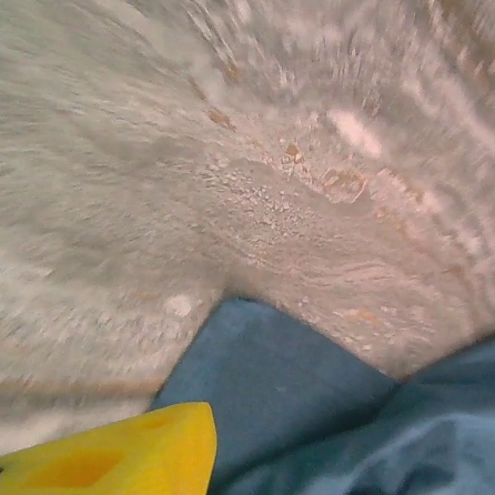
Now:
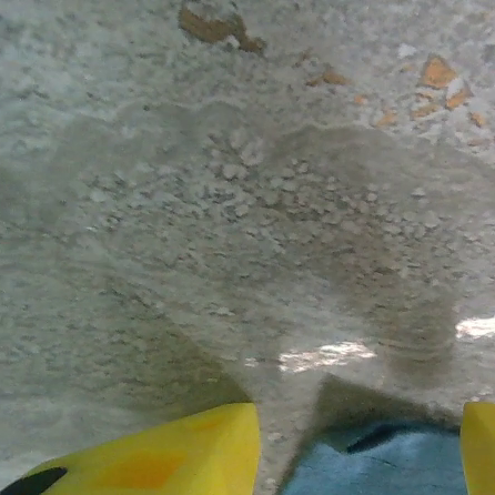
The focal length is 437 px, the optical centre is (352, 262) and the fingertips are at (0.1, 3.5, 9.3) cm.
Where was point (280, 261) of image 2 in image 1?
[222, 208]
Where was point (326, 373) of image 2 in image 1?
[230, 270]
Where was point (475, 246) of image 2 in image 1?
[303, 221]
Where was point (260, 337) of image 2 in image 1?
[206, 242]
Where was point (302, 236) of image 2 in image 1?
[233, 200]
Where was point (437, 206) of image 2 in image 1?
[289, 200]
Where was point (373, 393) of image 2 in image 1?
[251, 287]
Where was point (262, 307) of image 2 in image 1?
[211, 228]
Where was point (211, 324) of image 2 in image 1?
[187, 230]
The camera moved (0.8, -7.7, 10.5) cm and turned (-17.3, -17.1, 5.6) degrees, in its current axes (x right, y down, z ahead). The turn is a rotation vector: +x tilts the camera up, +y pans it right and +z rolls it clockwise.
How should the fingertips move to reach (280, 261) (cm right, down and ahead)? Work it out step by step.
Match in image 1: (222, 208)
Lens distortion: small
With the camera's turn undone = (222, 208) rotated by (17.3, 17.1, -5.6) degrees = (340, 77)
Parallax in y = 77 - 261 = -184 px
Pixels from centre = 77 - 262 = -185 px
Depth = (focal length × move down - pixels from centre × move ahead) / parallax = (437 × (-7.7) - (-185) × 10.5) / (-184) = (-3364.9 - (-1942.5)) / (-184) = -1422.4 / (-184) = 7.7 cm
Right of the camera = (x - centre x) × depth / focal length = (280 - 352) × 7.7 / 437 = -1.3 cm
Down from the camera = (y - centre y) × depth / focal length = (261 - 262) × 7.7 / 437 = 0.0 cm
Offset = (right, down, depth) - fingertips = (-1.3, 0.0, 7.7) - (0.1, 3.5, 9.3) = (-1.4, -3.5, -1.6) cm
Would closing now pinch that exact spot? no
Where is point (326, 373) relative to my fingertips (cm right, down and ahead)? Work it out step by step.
Match in image 1: (230, 270)
Lens distortion: small
With the camera's turn undone = (230, 270) rotated by (17.3, 17.1, -5.6) degrees = (357, 142)
Parallax in y = 142 - 373 = -231 px
Pixels from centre = 142 - 262 = -120 px
Depth = (focal length × move down - pixels from centre × move ahead) / parallax = (437 × (-7.7) - (-120) × 10.5) / (-231) = (-3364.9 - (-1260)) / (-231) = -2104.9 / (-231) = 9.1 cm
Right of the camera = (x - centre x) × depth / focal length = (326 - 352) × 9.1 / 437 = -0.5 cm
Down from the camera = (y - centre y) × depth / focal length = (373 - 262) × 9.1 / 437 = 2.3 cm
Offset = (right, down, depth) - fingertips = (-0.5, 2.3, 9.1) - (0.1, 3.5, 9.3) = (-0.6, -1.2, -0.2) cm
Would closing now pinch that exact spot? maybe
